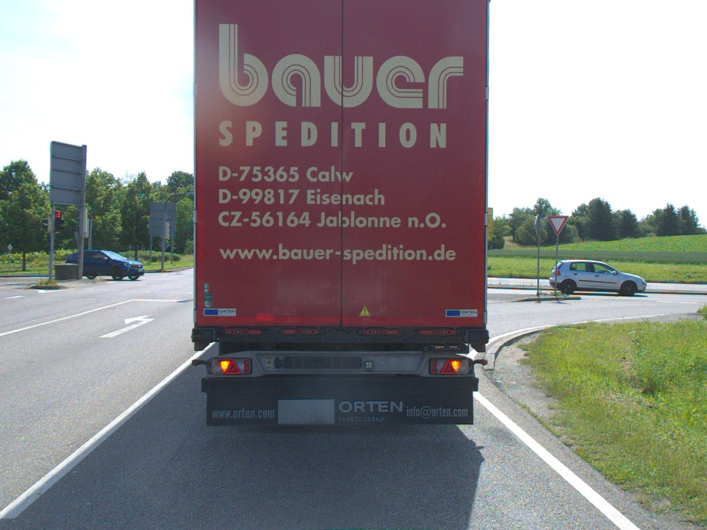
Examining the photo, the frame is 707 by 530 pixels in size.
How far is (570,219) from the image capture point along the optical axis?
29137mm

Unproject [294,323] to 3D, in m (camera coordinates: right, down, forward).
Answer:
(-0.51, 0.48, 6.32)

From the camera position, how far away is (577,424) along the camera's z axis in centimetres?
713

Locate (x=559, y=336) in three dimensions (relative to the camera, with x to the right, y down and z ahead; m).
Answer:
(4.29, 1.41, 15.34)

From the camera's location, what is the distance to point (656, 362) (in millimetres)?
12354

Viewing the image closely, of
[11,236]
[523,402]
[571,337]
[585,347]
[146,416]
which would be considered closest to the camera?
[146,416]

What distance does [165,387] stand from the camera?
28.1 feet

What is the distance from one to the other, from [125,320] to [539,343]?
9.18 metres

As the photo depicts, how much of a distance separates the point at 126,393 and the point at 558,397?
16.5ft

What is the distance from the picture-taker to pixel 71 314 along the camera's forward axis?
18115 millimetres

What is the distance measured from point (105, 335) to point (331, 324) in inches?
336

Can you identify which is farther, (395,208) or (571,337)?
(571,337)

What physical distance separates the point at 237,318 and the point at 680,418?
4801mm

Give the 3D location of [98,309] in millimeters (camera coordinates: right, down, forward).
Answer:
(-6860, 1133, 19628)

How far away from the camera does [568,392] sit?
8.70 metres

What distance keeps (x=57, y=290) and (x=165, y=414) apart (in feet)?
78.0

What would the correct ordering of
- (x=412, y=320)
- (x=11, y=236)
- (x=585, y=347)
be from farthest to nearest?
(x=11, y=236)
(x=585, y=347)
(x=412, y=320)

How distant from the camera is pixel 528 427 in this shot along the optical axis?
6.71 meters

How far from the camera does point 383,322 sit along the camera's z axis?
249 inches

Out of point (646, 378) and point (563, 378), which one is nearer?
point (563, 378)

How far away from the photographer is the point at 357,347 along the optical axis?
857cm

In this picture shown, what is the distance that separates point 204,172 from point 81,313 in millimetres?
13300

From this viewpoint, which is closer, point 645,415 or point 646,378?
point 645,415
